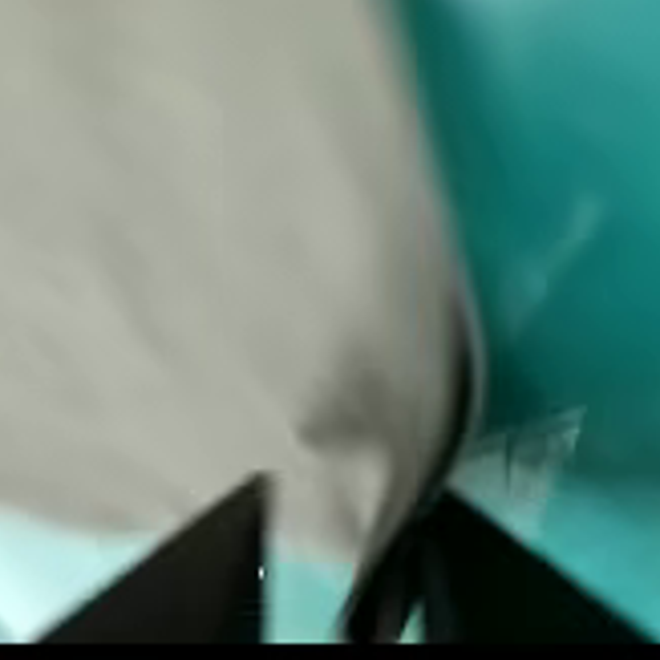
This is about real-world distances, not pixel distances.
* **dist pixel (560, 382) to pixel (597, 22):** 2.3 inches
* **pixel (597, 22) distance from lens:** 4.4 inches
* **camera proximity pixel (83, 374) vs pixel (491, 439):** pixel (491, 439)
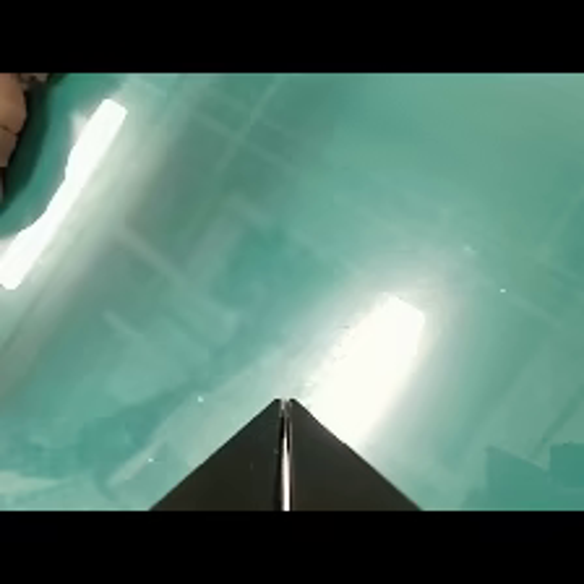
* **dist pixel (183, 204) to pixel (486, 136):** 8.9 inches
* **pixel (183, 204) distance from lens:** 18.7 inches
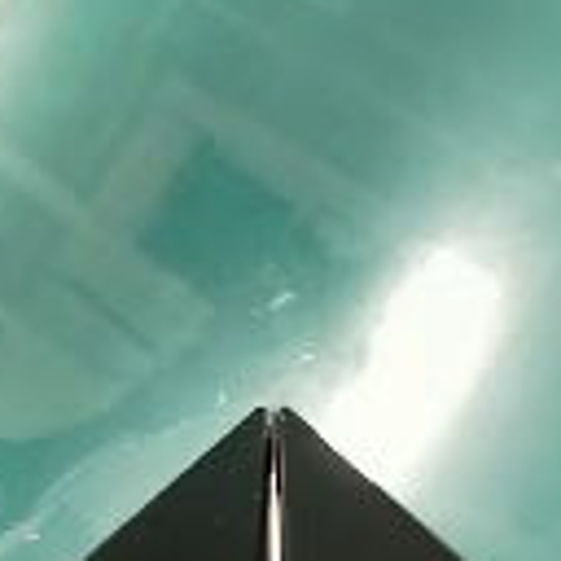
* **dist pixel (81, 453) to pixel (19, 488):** 1.4 inches
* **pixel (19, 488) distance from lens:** 17.5 inches
